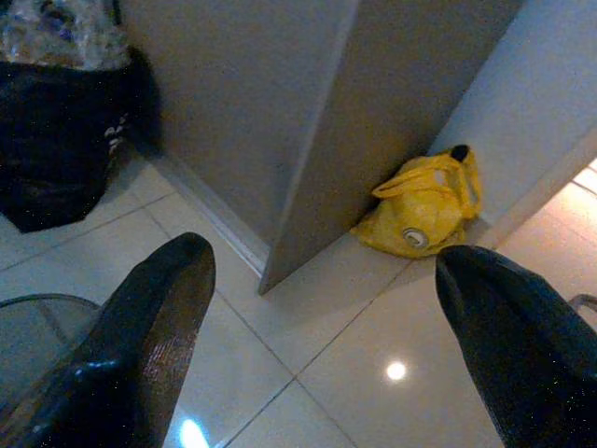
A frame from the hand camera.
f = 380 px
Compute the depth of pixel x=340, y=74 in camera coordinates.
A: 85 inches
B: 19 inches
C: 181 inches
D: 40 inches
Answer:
B
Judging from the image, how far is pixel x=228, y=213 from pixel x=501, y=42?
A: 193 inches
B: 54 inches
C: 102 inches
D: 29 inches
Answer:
D
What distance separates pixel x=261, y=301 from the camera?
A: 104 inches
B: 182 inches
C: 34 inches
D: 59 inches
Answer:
C
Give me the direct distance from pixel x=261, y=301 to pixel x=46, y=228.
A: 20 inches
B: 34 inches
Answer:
A
